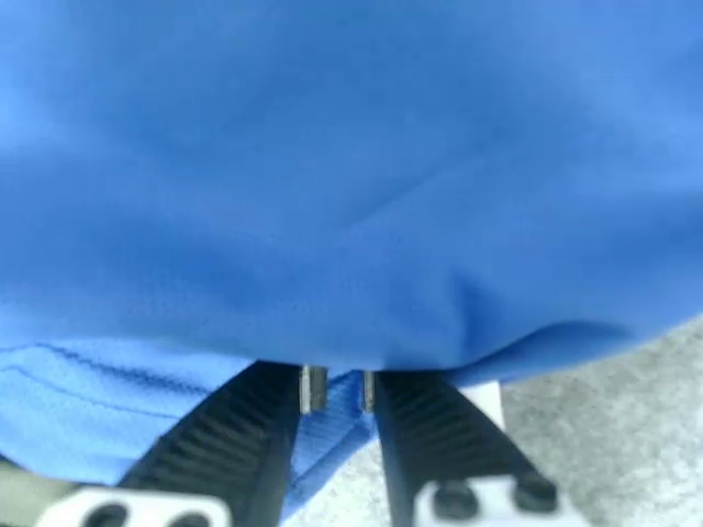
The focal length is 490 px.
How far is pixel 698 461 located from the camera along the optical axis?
146 millimetres

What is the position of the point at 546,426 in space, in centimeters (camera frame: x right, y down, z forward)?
(5.3, 4.4, 13.6)

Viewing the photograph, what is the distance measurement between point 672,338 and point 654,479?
0.057 meters

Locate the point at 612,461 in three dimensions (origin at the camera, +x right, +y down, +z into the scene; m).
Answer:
(0.076, 0.057, 0.144)

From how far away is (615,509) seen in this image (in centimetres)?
15.6

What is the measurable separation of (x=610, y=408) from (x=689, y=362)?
0.023 m

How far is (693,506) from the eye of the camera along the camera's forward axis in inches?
6.25

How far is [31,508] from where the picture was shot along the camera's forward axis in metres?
0.137

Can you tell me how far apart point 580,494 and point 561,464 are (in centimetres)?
1.7

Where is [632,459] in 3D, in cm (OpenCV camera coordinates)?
(8.2, 5.7, 14.5)

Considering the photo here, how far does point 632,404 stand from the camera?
0.133 meters

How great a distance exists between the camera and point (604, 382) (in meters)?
0.128

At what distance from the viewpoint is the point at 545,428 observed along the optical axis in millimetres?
136

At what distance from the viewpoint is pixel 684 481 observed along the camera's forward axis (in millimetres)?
151

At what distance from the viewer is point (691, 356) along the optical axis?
12.4 cm
